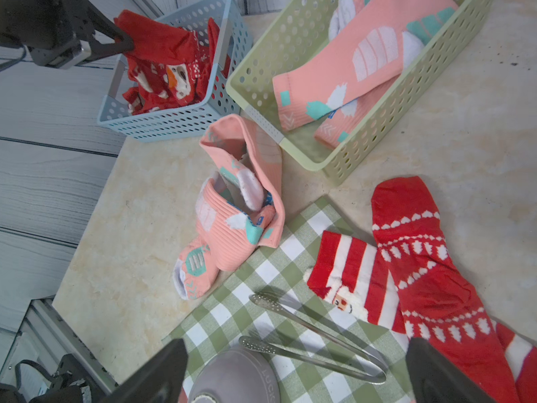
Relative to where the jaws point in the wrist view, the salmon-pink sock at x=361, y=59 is 5 inches up.
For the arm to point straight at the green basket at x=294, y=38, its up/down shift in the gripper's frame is 6 inches up.
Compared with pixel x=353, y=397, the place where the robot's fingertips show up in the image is higher.
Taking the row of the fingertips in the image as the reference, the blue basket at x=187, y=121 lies above it.
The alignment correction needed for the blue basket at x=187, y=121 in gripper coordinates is 8 inches left and 2 inches up.
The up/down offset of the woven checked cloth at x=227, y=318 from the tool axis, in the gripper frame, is 7 inches down.
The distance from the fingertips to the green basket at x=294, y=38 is 15 inches.
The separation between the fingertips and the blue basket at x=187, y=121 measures 16 inches.
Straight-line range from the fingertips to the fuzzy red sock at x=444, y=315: 7 inches.
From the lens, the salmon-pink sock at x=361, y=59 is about 11 inches away.
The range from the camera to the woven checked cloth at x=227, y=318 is 13 inches.
